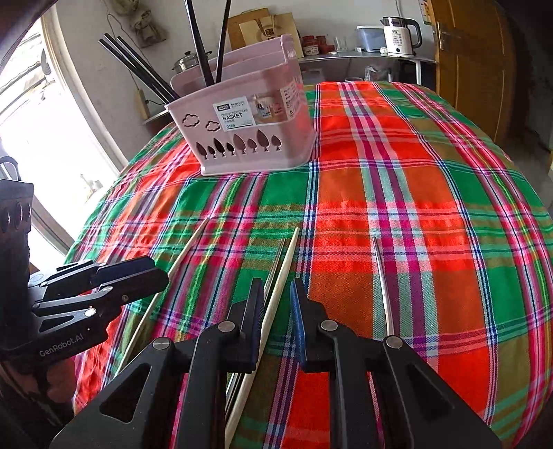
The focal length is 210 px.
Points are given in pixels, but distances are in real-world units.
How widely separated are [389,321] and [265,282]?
0.280 feet

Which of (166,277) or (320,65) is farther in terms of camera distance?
(320,65)

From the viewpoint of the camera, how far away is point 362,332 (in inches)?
4.17

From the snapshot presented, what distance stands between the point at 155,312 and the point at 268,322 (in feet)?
0.331

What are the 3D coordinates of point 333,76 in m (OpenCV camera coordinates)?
(0.399, -1.060, 1.127)

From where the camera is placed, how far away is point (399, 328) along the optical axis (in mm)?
99

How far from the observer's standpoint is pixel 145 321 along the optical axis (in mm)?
146

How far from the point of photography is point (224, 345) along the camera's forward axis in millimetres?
68

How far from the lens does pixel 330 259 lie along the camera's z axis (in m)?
0.142

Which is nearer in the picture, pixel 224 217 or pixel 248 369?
pixel 248 369

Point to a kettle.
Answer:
[399,35]

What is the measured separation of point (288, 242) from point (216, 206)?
0.303 ft

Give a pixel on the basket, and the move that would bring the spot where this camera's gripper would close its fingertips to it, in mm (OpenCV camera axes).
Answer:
[249, 137], offset (-28, -134, 77)

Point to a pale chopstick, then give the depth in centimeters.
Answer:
(280, 287), 13.7 centimeters

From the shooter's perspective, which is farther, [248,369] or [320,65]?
[320,65]

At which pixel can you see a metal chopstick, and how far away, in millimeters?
[274, 269], 149 millimeters

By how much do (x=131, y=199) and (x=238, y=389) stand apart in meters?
0.321

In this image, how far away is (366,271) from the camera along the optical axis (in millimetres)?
128

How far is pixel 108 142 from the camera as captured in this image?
96.1 cm

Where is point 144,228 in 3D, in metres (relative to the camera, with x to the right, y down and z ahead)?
(-0.161, -0.005, 0.228)

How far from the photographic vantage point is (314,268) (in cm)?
14.2
